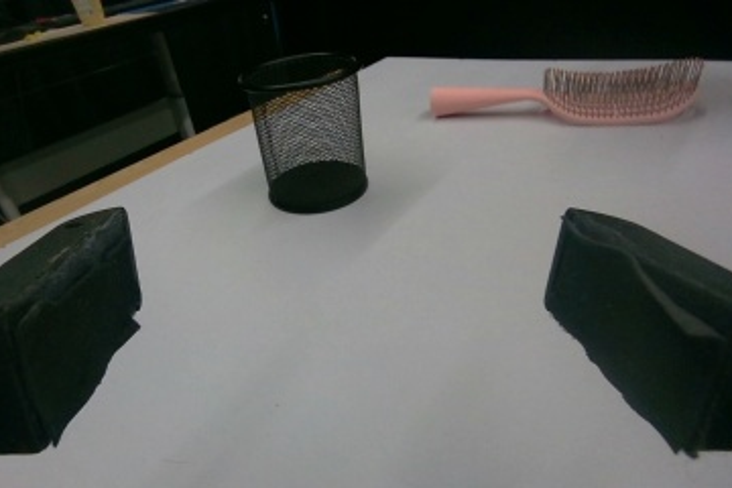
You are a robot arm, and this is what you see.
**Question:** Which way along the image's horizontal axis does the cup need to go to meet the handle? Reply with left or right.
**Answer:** right

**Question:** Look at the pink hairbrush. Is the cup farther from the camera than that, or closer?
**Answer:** closer

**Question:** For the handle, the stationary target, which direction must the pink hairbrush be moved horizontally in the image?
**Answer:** left

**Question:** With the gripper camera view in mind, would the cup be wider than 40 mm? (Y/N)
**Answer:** Y

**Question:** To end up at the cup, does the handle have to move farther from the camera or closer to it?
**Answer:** closer

